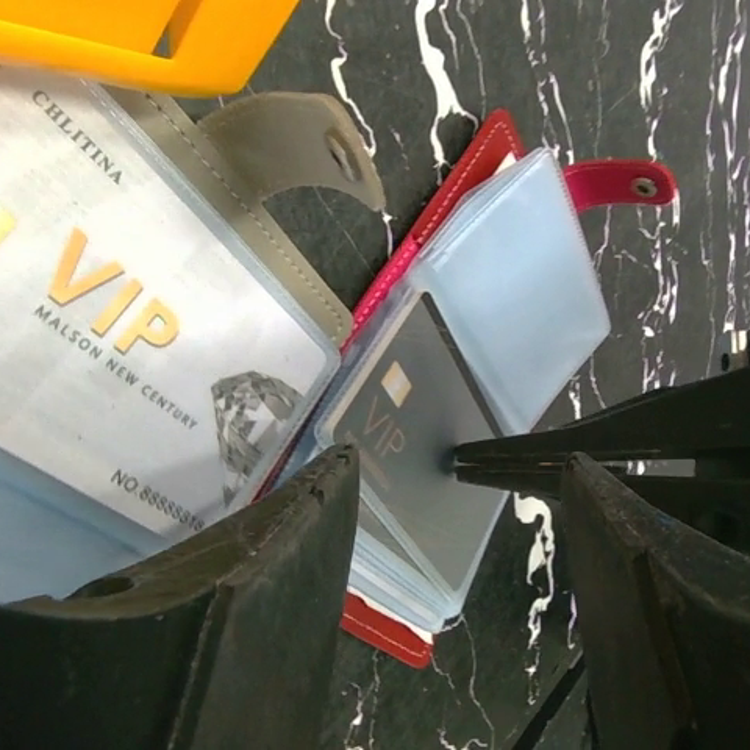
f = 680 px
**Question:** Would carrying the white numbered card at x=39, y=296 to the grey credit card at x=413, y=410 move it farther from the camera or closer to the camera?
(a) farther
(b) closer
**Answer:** a

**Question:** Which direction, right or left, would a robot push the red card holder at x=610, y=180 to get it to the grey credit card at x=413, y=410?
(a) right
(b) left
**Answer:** b

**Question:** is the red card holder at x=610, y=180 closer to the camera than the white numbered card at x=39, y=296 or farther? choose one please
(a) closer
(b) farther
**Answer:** b

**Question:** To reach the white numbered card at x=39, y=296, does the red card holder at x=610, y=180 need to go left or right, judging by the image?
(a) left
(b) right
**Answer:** a

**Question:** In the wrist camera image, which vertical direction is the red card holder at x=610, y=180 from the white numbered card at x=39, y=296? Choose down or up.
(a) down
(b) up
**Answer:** b

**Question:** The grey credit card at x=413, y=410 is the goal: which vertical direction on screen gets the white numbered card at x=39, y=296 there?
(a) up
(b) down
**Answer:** b

